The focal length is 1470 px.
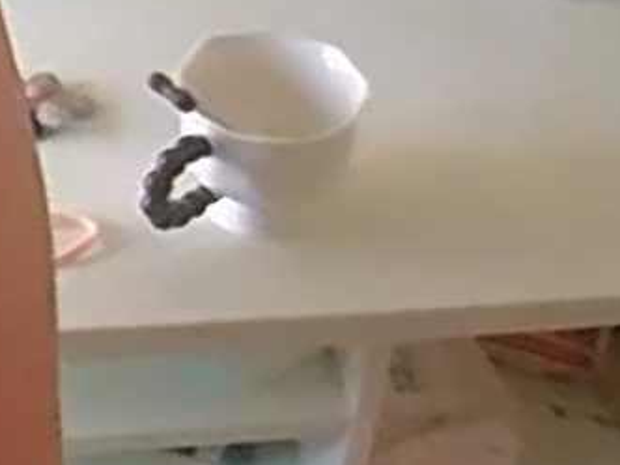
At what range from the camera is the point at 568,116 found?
103.3 centimetres

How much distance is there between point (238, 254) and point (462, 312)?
12.7 cm

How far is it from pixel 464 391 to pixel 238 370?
0.288 metres

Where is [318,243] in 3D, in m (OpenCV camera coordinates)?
(0.005, 0.006, 0.818)

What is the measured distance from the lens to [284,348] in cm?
83.1

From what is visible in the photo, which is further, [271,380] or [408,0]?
[408,0]

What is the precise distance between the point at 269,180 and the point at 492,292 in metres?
0.140

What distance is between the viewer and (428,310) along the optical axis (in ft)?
2.608

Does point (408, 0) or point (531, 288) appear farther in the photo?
point (408, 0)

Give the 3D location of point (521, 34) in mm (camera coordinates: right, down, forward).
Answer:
(157, -147, 1093)

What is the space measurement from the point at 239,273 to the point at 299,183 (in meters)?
0.071

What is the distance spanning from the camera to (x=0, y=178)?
244 millimetres

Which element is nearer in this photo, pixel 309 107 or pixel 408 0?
pixel 309 107

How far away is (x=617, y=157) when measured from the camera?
1.004 metres

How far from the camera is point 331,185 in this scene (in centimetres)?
84.9

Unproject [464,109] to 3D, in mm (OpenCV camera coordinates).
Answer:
(117, -93, 1114)

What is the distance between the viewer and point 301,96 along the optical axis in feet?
2.714

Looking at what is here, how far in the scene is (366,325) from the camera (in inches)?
31.78

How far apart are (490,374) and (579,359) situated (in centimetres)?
8.8

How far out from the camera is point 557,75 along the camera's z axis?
1.051 m

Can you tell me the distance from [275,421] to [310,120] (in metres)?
0.203
